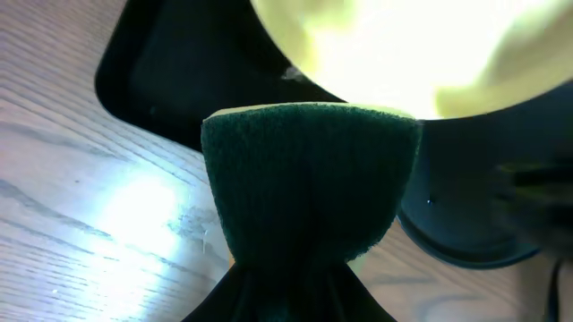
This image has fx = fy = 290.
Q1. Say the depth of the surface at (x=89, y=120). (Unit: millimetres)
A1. Looks like 227mm.

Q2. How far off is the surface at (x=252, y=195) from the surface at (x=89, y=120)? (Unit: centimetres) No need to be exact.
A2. The distance is about 21cm.

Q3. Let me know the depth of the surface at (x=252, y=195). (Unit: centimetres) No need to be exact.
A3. The depth is 8cm.

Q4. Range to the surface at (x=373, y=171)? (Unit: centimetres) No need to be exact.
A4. Approximately 8cm.

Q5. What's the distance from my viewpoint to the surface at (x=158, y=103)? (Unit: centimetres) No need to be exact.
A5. 24cm from the camera.

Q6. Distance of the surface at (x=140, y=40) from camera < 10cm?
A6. Nope

